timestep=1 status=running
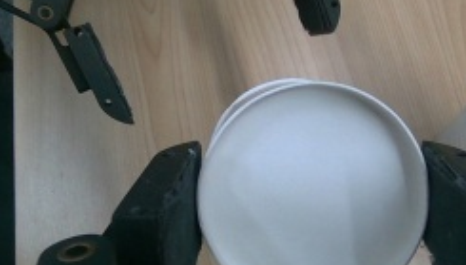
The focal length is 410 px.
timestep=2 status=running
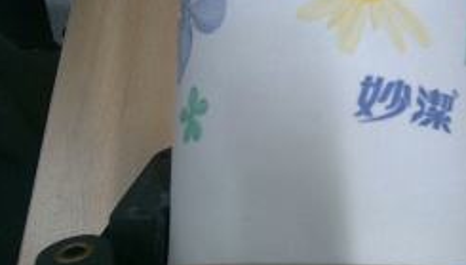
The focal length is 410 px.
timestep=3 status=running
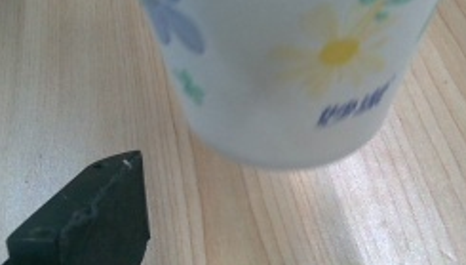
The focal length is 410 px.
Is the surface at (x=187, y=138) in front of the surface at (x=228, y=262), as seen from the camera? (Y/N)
N

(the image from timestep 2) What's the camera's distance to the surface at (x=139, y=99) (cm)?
22.2 centimetres

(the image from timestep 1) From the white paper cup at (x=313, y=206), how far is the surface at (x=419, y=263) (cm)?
18.3 centimetres

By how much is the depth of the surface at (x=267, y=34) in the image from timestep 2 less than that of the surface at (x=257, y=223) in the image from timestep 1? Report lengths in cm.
2.7 centimetres

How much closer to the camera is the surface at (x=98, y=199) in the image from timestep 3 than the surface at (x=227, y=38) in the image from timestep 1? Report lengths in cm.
22.7 centimetres

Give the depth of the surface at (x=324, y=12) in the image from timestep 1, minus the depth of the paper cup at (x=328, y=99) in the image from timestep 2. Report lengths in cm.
11.9 centimetres

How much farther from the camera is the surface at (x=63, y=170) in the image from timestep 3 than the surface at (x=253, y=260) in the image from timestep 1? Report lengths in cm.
8.7 centimetres

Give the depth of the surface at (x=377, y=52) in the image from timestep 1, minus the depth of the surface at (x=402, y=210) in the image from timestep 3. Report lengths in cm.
14.0 centimetres

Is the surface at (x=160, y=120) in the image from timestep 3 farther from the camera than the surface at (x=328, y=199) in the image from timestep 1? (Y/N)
Y

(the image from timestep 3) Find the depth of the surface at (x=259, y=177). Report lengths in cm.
16.3 centimetres

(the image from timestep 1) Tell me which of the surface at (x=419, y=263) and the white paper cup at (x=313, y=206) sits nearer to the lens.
the white paper cup at (x=313, y=206)

